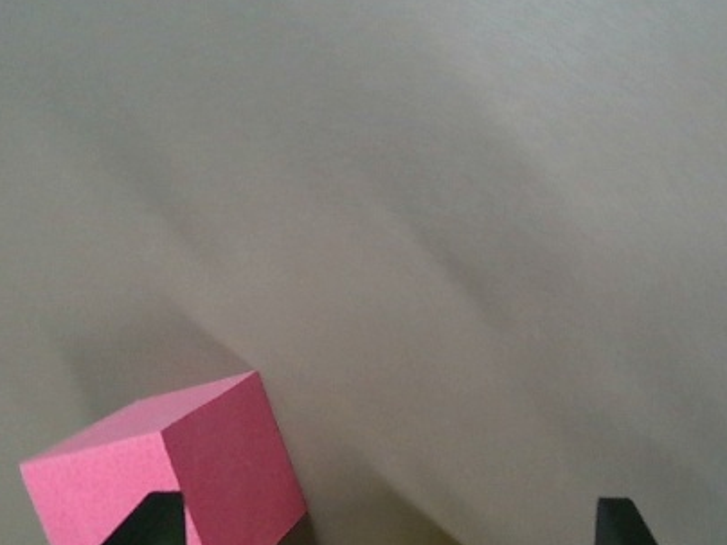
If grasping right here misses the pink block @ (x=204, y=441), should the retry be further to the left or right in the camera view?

left

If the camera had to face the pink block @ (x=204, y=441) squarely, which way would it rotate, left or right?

left

